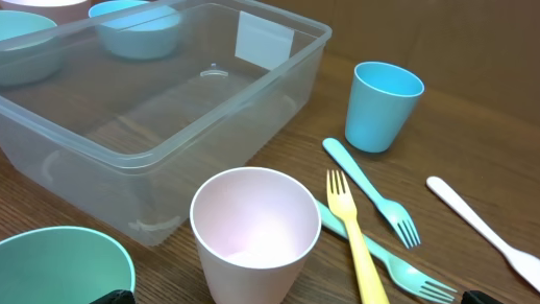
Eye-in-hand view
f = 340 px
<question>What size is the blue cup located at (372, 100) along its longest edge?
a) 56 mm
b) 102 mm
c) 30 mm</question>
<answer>b</answer>
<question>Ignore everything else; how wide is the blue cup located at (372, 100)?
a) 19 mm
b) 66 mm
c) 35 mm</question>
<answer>b</answer>
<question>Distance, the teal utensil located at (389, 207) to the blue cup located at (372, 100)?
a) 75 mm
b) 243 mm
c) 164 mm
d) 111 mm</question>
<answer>d</answer>
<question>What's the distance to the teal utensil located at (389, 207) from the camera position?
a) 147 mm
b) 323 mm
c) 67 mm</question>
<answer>b</answer>
